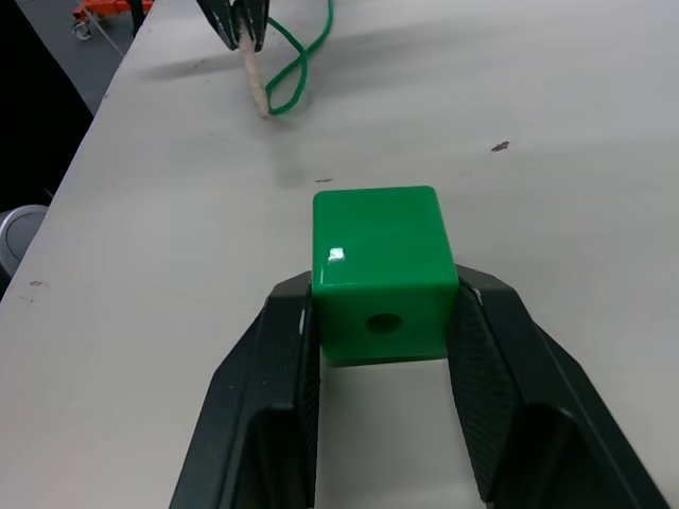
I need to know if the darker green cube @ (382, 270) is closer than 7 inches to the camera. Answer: yes
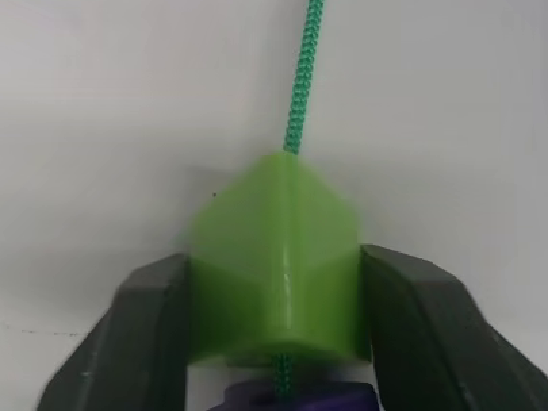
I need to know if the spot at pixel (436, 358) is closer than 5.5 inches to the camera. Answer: yes
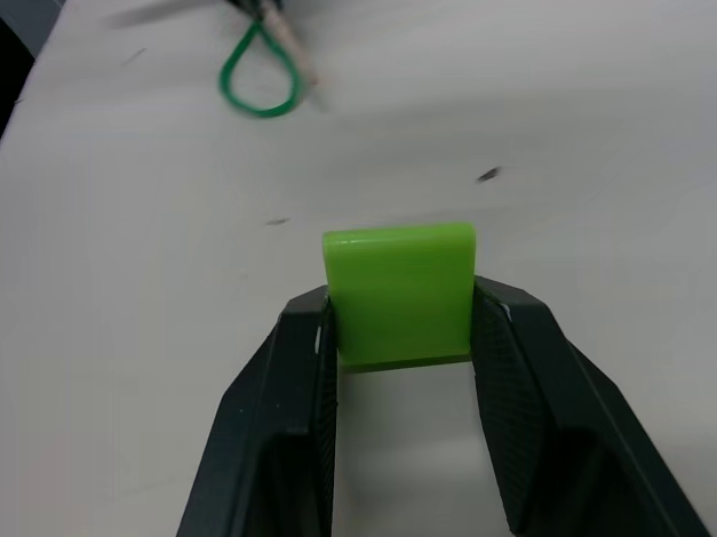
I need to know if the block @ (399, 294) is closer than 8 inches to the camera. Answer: yes
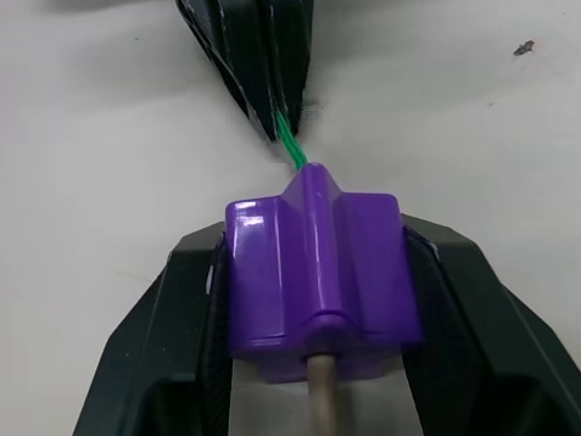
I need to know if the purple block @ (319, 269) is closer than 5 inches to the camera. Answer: yes
